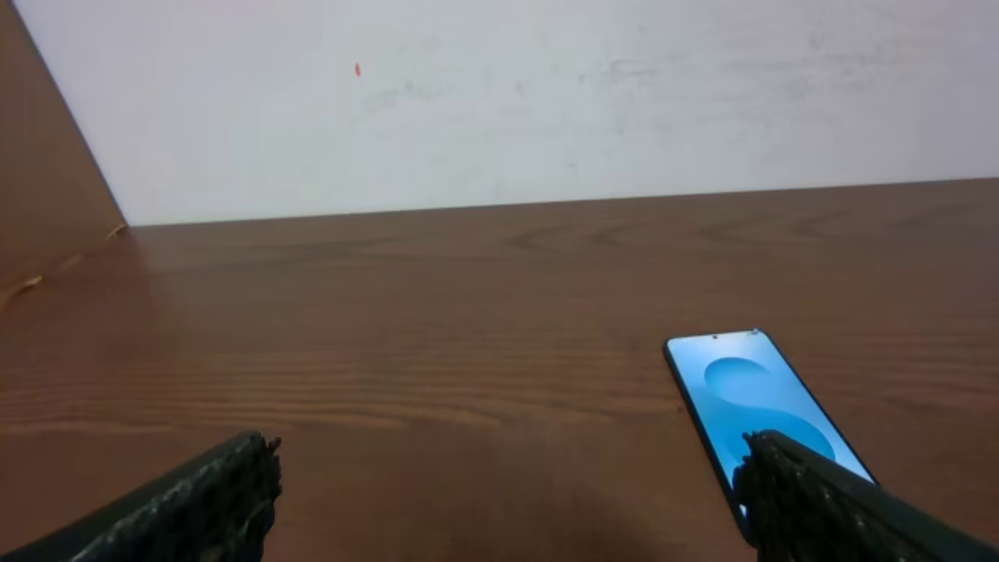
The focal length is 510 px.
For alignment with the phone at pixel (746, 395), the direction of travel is right.
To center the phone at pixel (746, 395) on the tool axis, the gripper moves 15.0 cm to the right and 12.7 cm down.
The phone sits 31.0 cm from the camera.
